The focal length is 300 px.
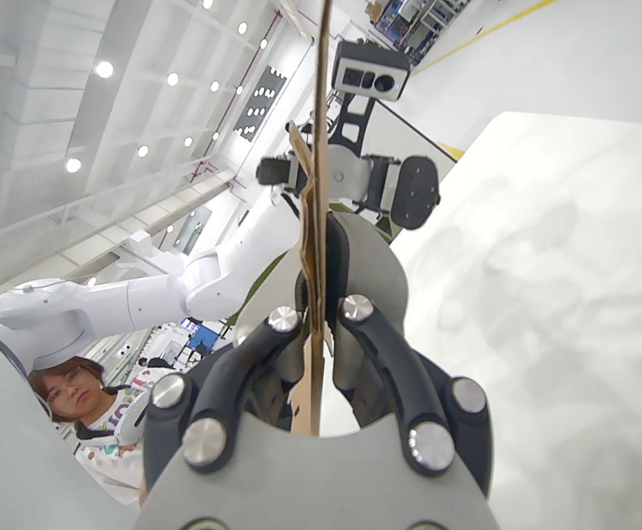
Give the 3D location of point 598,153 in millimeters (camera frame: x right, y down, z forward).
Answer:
(287, -112, 271)

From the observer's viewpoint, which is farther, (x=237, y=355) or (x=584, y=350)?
(x=584, y=350)

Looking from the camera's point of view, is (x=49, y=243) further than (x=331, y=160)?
Yes

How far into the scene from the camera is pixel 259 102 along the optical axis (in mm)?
6250

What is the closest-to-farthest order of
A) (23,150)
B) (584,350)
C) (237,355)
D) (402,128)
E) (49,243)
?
(237,355), (584,350), (402,128), (23,150), (49,243)

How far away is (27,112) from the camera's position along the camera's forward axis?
346.3 centimetres

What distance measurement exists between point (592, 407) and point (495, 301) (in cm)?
13.6

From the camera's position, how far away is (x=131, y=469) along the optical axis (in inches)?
34.07

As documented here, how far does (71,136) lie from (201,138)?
2726 millimetres

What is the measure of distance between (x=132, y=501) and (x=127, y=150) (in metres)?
5.771

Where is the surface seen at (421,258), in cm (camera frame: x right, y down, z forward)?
(16.7, -1.1, 49.6)

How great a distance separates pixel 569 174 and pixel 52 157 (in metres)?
5.852

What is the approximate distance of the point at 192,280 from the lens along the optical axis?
551mm

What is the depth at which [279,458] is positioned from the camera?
0.199 feet

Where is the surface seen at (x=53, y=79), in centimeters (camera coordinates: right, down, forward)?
(-342.4, -233.5, 346.0)

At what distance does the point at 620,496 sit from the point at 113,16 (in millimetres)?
5670

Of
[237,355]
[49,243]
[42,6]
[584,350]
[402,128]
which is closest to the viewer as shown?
[237,355]

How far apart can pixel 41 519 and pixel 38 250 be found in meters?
6.019

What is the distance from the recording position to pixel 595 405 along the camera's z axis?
19.0 centimetres

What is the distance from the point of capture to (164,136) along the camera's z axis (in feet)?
18.294

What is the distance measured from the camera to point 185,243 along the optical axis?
6.479 metres

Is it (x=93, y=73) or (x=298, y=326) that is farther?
(x=93, y=73)

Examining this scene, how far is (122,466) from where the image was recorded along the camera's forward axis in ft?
2.838
